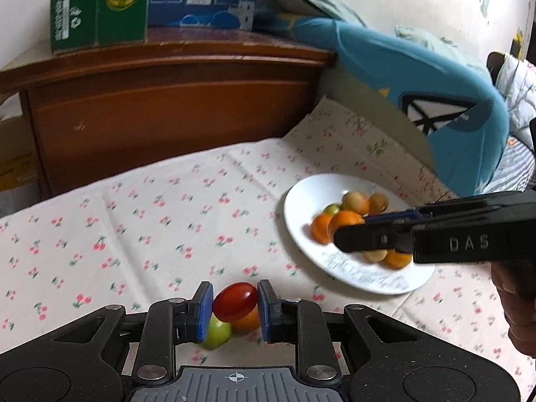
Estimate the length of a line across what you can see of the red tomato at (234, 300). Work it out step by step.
Actual size ≈ 1.7 cm
Edge pixels: (225, 288), (245, 315)
Size in pixels = √((245 − 225)² + (315 − 288)²) = 34 px
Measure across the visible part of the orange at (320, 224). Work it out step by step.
Actual size ≈ 3.1 cm
Edge pixels: (320, 243), (321, 213)
Size in pixels = √((321 − 320)² + (243 − 213)²) = 30 px
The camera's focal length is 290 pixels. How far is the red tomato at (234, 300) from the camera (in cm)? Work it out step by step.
Depth = focal length × actual size / size in pixels = 290 × 1.7 / 34 = 14.5 cm
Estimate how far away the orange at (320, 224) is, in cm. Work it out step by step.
Depth = focal length × actual size / size in pixels = 290 × 3.1 / 30 = 30.0 cm
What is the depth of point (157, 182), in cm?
34.6
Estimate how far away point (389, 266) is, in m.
0.287
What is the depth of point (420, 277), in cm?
26.9
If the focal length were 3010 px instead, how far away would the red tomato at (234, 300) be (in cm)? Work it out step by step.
Depth = focal length × actual size / size in pixels = 3010 × 1.7 / 34 = 150.5 cm
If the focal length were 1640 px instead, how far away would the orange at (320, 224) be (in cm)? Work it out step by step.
Depth = focal length × actual size / size in pixels = 1640 × 3.1 / 30 = 169.5 cm
